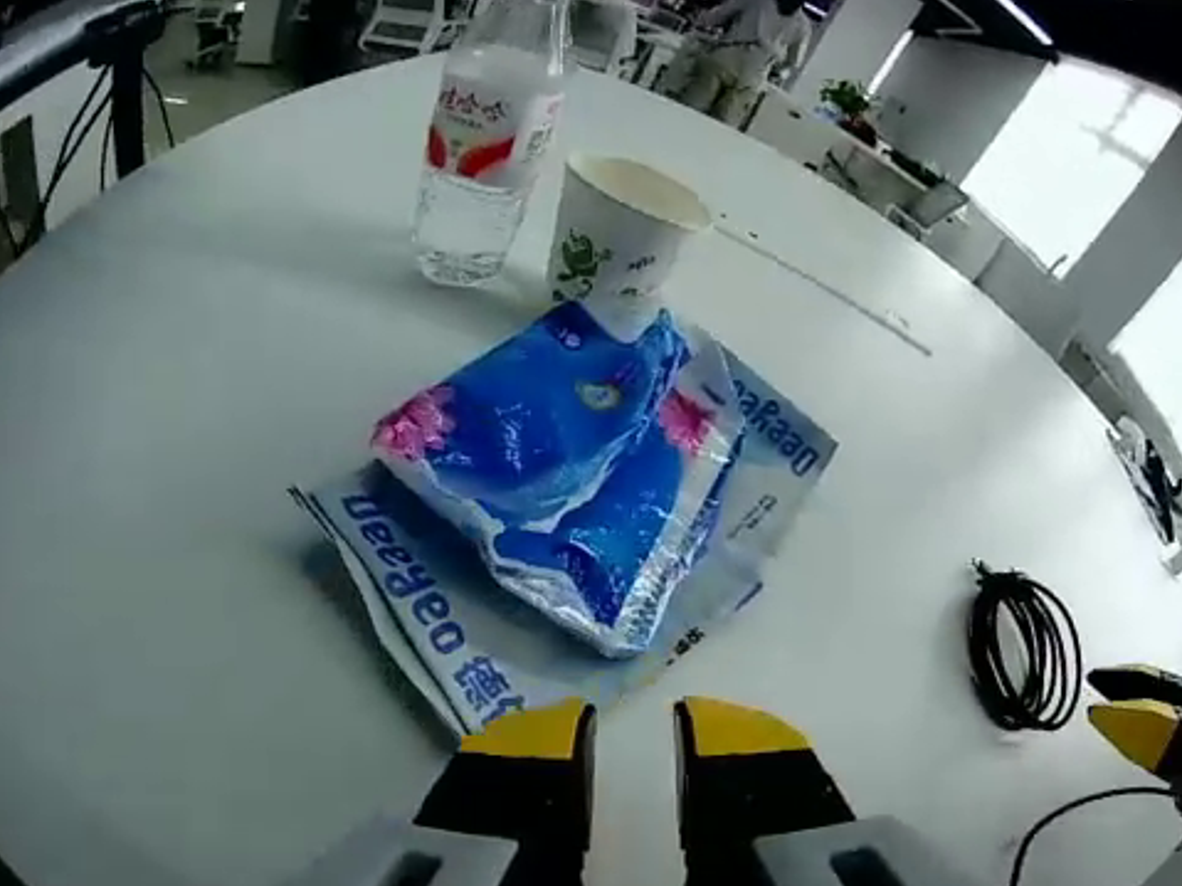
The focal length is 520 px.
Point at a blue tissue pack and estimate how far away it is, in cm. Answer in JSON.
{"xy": [578, 452], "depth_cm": 16.4}
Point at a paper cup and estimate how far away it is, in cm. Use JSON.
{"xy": [628, 218], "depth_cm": 20.1}
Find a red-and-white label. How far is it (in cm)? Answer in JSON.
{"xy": [489, 134], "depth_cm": 18.0}
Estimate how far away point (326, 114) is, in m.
0.331
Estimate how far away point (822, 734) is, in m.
0.181
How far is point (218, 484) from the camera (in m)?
0.143
